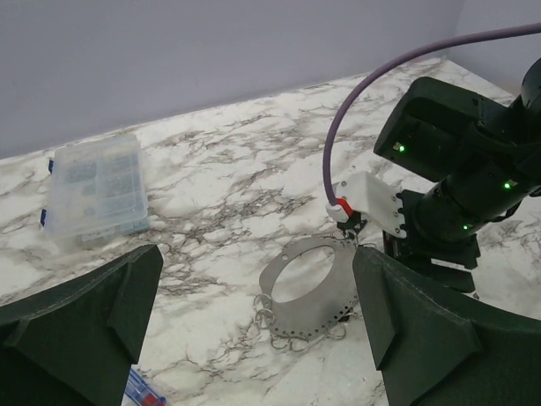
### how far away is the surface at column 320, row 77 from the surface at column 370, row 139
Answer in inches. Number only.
9.8

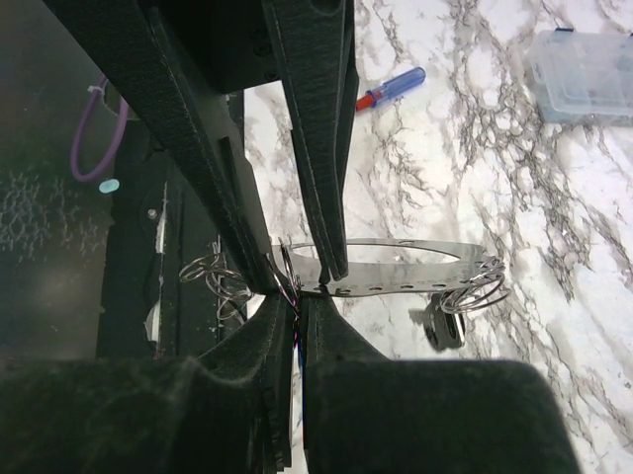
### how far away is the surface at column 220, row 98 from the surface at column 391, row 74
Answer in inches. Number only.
19.3

